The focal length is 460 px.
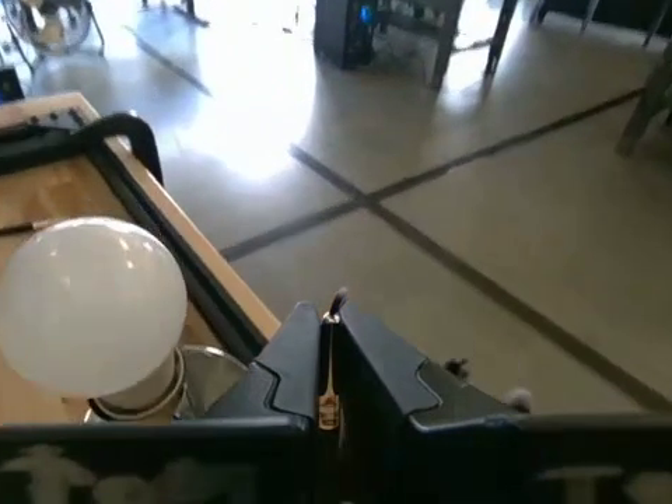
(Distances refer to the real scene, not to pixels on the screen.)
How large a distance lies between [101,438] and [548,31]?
5058mm

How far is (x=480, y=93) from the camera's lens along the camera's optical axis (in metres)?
3.01

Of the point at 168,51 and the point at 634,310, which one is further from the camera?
the point at 168,51

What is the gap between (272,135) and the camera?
2356mm

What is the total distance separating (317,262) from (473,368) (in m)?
0.62

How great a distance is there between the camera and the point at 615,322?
155.1cm

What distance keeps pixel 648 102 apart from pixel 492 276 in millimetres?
1582

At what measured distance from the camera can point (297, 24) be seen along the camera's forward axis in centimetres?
374.4

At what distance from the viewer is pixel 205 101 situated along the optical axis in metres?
2.61

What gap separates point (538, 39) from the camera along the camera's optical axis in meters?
4.05

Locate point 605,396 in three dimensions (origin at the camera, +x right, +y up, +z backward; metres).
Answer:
(0.739, -0.400, -1.329)

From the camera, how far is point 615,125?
278.4 cm

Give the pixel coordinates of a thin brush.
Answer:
[331, 349]

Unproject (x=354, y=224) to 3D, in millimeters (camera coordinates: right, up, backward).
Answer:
(69, 109, -1820)

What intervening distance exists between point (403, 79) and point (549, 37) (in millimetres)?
1870

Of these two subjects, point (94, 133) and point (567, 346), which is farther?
point (567, 346)

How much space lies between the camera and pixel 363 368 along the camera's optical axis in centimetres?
7.9

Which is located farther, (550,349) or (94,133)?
(550,349)
